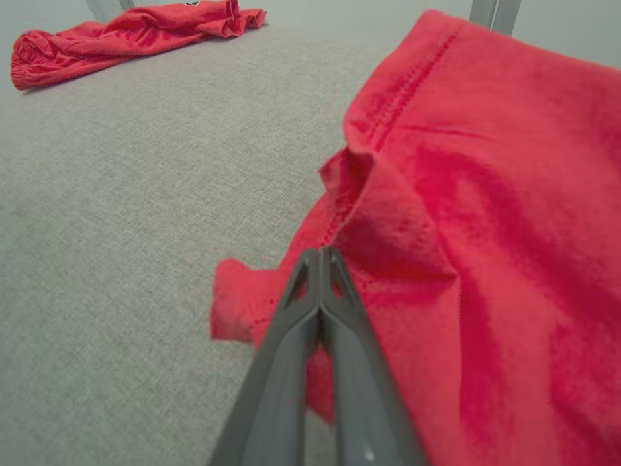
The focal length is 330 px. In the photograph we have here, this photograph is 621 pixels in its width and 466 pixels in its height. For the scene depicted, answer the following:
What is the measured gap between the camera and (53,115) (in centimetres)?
29.2

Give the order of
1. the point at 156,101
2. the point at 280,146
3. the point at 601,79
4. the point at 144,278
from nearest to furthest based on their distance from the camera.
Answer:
the point at 601,79 < the point at 144,278 < the point at 280,146 < the point at 156,101

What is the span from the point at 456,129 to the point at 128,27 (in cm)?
40.5

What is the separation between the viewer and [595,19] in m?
0.46

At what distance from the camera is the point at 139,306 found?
15.4cm

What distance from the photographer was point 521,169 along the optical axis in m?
0.10

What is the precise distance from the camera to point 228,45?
360 millimetres

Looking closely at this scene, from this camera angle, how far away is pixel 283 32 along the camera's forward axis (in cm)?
37.8

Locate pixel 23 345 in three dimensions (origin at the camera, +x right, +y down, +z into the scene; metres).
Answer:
(-0.137, 0.054, 0.154)

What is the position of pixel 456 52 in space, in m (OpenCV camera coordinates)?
(0.057, -0.070, 0.128)

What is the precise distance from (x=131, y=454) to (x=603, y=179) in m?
0.18

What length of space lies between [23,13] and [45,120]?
0.62 m

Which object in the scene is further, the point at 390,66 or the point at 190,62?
the point at 190,62

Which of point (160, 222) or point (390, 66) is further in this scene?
point (160, 222)

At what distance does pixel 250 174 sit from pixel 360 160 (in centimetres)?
10.0

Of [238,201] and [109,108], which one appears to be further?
[109,108]

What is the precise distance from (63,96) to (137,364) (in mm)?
316

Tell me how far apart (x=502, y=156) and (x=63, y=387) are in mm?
194

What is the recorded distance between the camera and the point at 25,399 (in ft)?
0.45

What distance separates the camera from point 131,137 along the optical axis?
0.24 meters

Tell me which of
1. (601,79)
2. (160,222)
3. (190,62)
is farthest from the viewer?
(190,62)

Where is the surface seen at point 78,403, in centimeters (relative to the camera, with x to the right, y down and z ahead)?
(-9.5, 7.0, 13.3)

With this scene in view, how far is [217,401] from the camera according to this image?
0.12m
